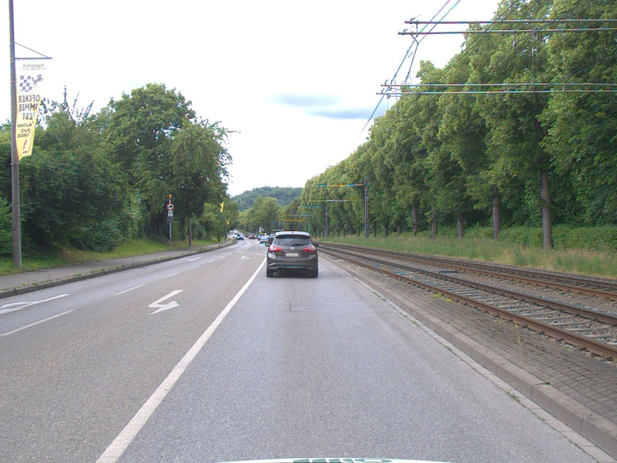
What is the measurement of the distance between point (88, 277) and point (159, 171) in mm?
35469

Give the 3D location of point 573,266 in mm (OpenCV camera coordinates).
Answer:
(9498, 1199, 22333)

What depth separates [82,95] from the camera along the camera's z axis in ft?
102

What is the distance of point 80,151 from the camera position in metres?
28.6

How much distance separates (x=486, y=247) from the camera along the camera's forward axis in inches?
1353

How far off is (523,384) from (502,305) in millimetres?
7561

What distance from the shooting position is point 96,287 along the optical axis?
18.4 metres

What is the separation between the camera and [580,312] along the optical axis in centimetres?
1149

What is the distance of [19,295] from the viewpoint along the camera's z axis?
16783mm

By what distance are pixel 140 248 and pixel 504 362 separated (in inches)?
1639

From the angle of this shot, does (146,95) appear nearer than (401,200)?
Yes

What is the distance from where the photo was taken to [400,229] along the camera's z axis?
72920 mm

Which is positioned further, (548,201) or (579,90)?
(548,201)

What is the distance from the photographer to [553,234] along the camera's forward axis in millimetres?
32761

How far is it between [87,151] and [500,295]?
20095 millimetres

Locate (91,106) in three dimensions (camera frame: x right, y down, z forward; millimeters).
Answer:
(-11162, -6115, 31998)

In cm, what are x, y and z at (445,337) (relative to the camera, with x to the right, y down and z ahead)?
(201, 148, 914)

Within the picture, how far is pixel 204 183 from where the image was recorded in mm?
61527

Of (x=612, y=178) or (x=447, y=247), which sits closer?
(x=612, y=178)

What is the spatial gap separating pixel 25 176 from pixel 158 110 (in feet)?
110

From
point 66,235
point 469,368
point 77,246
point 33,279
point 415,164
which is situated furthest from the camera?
point 415,164

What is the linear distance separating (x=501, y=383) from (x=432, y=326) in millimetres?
3896

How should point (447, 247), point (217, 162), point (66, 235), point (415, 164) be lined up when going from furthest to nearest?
point (217, 162), point (415, 164), point (447, 247), point (66, 235)
